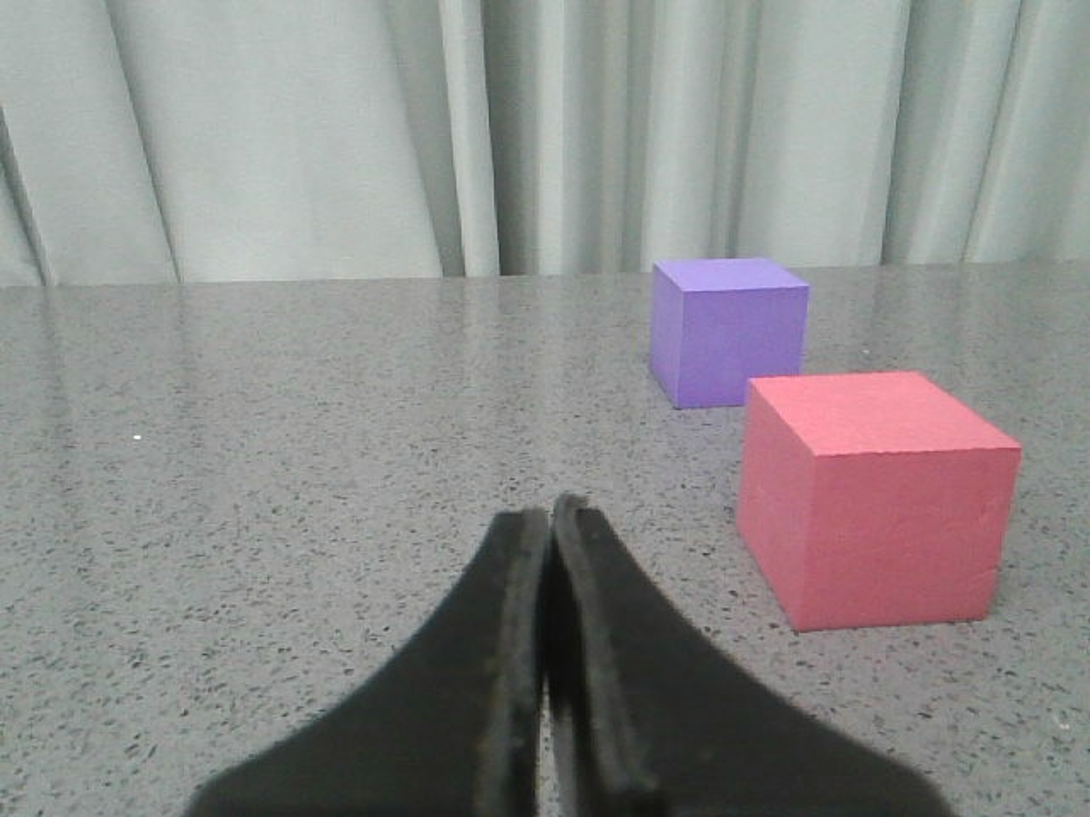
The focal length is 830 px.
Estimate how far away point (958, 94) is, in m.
0.637
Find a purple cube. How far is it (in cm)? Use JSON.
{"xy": [728, 315], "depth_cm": 39.1}
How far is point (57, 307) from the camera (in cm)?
57.7
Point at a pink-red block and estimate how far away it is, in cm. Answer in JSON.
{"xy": [879, 484], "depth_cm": 23.5}
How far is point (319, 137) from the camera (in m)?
0.610
